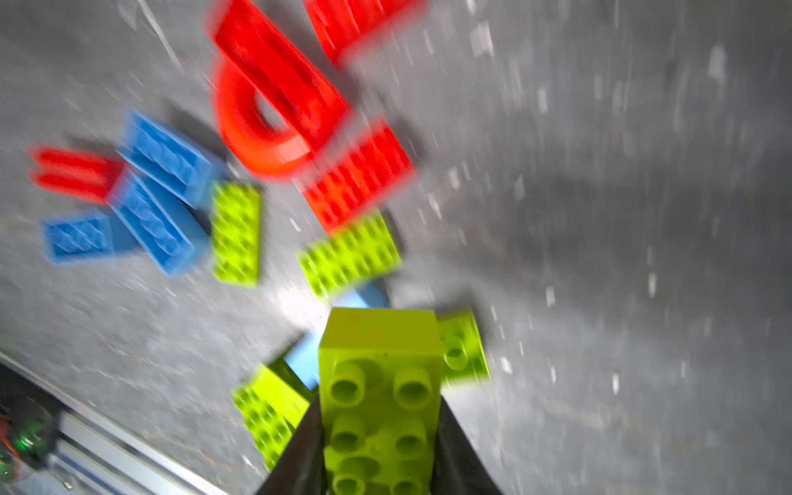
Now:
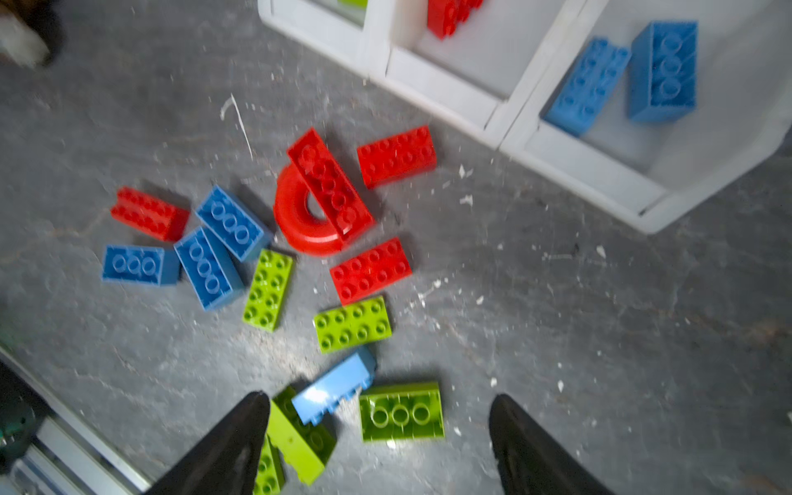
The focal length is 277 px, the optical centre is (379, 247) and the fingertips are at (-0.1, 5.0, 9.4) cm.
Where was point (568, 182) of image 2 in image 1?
out of view
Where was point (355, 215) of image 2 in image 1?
[322, 107]
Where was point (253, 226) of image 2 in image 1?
[197, 159]
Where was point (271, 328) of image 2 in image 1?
[253, 283]
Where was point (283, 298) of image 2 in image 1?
[258, 241]
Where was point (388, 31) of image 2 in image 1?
out of view
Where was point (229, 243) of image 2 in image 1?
[175, 187]
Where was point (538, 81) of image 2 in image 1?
out of view
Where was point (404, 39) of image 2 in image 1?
out of view
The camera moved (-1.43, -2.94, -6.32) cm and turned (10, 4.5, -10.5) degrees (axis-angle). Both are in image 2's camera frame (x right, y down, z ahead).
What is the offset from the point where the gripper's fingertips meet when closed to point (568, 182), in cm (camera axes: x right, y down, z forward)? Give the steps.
Same point in image 1: out of view, so can't triangulate
Depth ≈ 20.0 cm
Right of the camera ≈ 13.7 cm
Down from the camera ≈ -4.5 cm
Offset = (right, down, depth) - fingertips = (13.7, -4.5, 20.0) - (-0.1, 5.0, 9.4) = (13.8, -9.5, 10.6) cm
If I closed now, would that point be between the fingertips? no
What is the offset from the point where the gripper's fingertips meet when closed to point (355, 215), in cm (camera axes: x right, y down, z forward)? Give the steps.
Same point in image 1: (322, 107)
Lens distortion: small
Corrected for the turn = (322, 107) rotated by (-10, -4.5, 10.5) degrees = (325, 152)
Parallax in y = 152 - 215 = -63 px
Pixels from centre = 152 - 247 = -95 px
Depth = (focal length · move down - pixels from centre · move ahead) / parallax = (277 · (-2.94) - (-95) · (-6.32)) / (-63) = (-814.38 - 600.4) / (-63) = -1414.78 / (-63) = 22.5 cm
Right of the camera = (x - centre x) · depth / focal length = (355 - 379) · 22.5 / 277 = -1.9 cm
Down from the camera = (y - centre y) · depth / focal length = (215 - 247) · 22.5 / 277 = -2.6 cm
Offset = (right, down, depth) - fingertips = (-1.9, -2.6, 22.5) - (-0.1, 5.0, 9.4) = (-1.8, -7.6, 13.1) cm
If I closed now, would that point be between the fingertips? no
